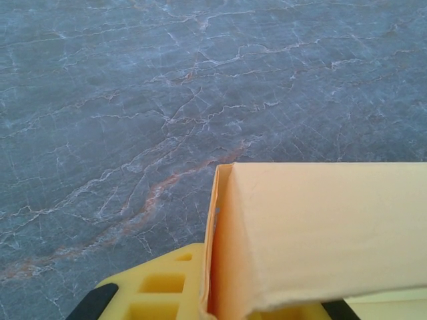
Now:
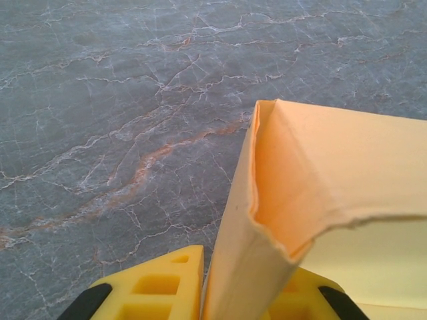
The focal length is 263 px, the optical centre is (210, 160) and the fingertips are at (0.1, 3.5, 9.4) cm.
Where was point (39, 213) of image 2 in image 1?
[61, 243]
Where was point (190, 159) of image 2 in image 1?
[195, 187]
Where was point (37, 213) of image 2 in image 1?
[59, 243]
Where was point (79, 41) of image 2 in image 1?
[92, 82]
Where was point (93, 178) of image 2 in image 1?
[108, 208]
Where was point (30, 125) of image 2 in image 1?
[51, 162]
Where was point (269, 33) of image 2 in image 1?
[265, 62]
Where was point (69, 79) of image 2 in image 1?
[84, 117]
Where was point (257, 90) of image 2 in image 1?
[255, 118]
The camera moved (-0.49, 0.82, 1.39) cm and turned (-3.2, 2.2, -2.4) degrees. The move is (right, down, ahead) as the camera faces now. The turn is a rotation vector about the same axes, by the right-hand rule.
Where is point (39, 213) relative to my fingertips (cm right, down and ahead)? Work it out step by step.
In image 1: (61, 243)
Lens distortion: small
Corrected for the turn = (61, 243) rotated by (3.2, -2.2, 2.4) degrees = (47, 222)
Shift in y = 222 - 213 = 9 px, too small to triangulate
Depth ≈ 13.2 cm
Right of the camera = (x - centre x) * depth / focal length = (39 - 210) * 13.2 / 263 = -8.6 cm
Down from the camera = (y - centre y) * depth / focal length = (213 - 160) * 13.2 / 263 = 2.7 cm
From the fingertips = (right, down, depth) - fingertips = (-8.6, 2.7, 13.2) - (0.1, 3.5, 9.4) = (-8.7, -0.8, 3.8) cm
Between the fingers? no
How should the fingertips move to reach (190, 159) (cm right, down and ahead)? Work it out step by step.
In image 1: (195, 187)
Lens distortion: small
Corrected for the turn = (195, 187) rotated by (3.2, -2.2, 2.4) degrees = (184, 171)
Shift in y = 171 - 159 = 12 px
Pixels from centre = 171 - 160 = 11 px
Depth = (focal length * move down - pixels from centre * move ahead) / shift = (263 * 0.82 - 11 * 1.39) / 12 = (215.66 - 15.29) / 12 = 200.37 / 12 = 16.7 cm
Right of the camera = (x - centre x) * depth / focal length = (190 - 210) * 16.7 / 263 = -1.3 cm
Down from the camera = (y - centre y) * depth / focal length = (159 - 160) * 16.7 / 263 = -0.1 cm
From the fingertips = (right, down, depth) - fingertips = (-1.3, -0.1, 16.7) - (0.1, 3.5, 9.4) = (-1.4, -3.6, 7.3) cm
Between the fingers? no
